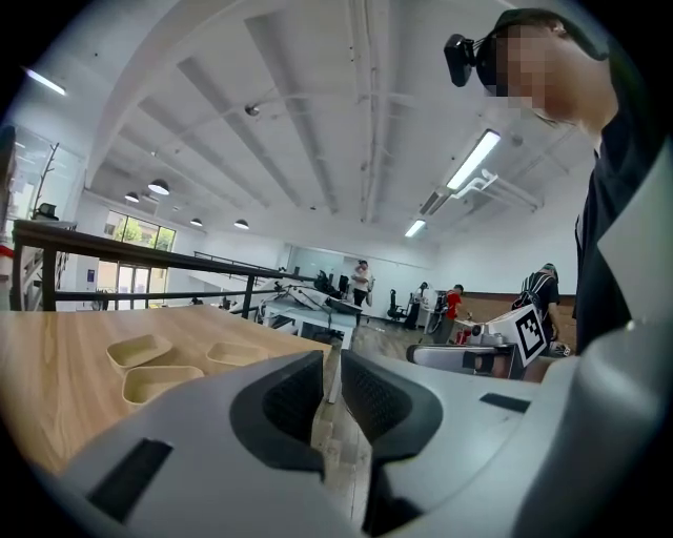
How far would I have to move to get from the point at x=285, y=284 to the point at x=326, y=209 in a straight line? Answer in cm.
Estimated: 487.6 cm.
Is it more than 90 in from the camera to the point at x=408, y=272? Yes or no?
Yes
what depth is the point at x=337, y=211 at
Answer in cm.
It's 575.3 cm away.
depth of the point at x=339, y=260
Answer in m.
It's 5.830 m away.
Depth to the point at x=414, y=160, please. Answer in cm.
It's about 239.9 cm away.
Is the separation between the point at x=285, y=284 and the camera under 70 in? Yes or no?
Yes
